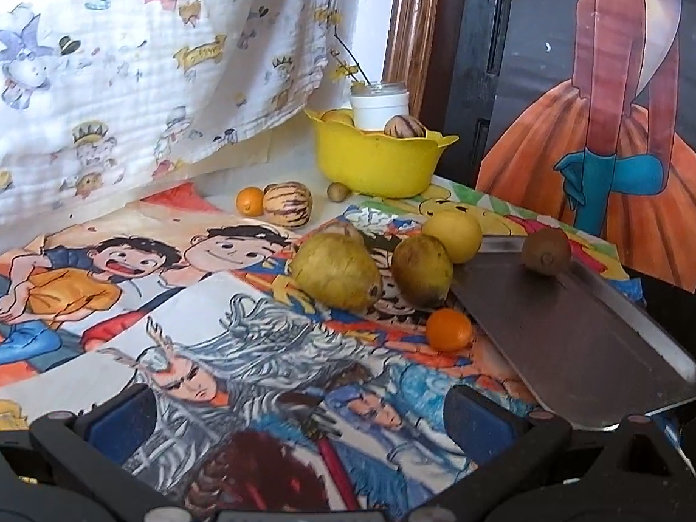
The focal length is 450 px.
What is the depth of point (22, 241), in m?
0.336
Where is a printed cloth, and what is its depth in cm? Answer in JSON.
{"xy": [30, 34], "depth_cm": 23.3}
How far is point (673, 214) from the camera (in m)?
0.716
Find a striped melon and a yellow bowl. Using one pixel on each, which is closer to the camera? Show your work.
Striped melon: pixel (287, 204), depth ≈ 44.8 cm
Yellow bowl: pixel (379, 165), depth ≈ 56.7 cm
Comparison: 44.8 < 56.7
Answer: striped melon
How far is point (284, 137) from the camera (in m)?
0.645
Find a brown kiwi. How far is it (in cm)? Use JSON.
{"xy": [547, 253], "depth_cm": 41.5}
